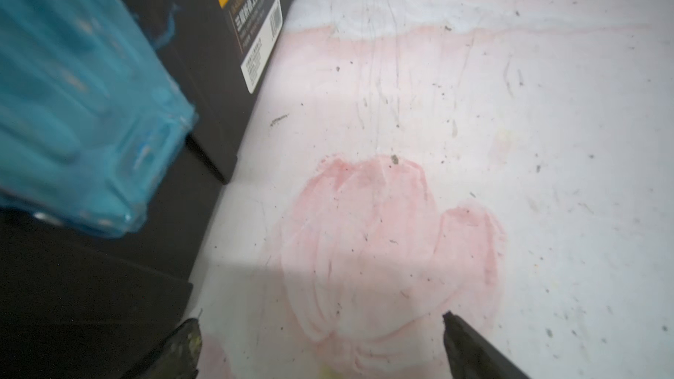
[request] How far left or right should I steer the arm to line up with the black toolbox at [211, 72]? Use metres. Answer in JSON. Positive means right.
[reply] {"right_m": -0.051}
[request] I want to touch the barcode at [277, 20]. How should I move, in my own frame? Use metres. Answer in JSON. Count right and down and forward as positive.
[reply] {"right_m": -0.035, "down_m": -0.111, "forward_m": 0.162}
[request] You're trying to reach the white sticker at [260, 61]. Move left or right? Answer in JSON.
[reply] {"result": "left"}
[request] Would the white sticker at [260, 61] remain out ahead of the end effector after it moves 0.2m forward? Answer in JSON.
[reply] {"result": false}
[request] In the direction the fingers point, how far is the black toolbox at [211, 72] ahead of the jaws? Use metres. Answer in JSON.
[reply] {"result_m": 0.062}
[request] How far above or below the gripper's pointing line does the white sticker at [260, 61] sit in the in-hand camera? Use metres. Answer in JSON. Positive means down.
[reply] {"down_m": -0.086}
